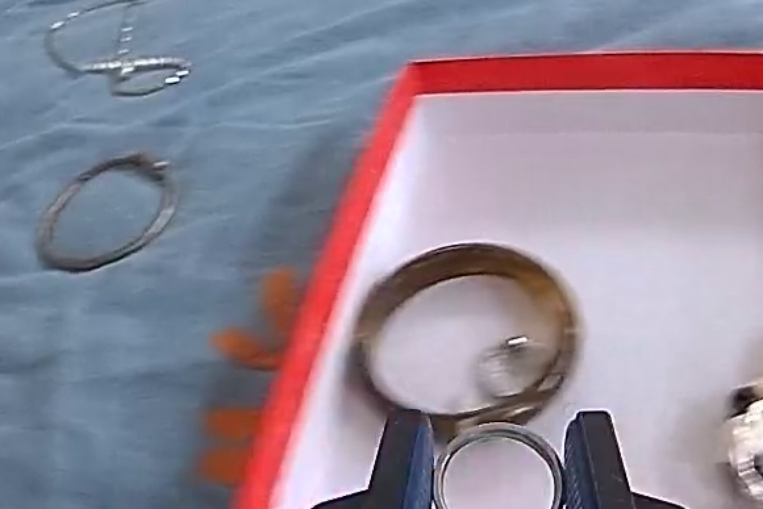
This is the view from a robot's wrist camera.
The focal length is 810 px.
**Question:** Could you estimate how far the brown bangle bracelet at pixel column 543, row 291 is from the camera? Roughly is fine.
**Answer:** 27 cm

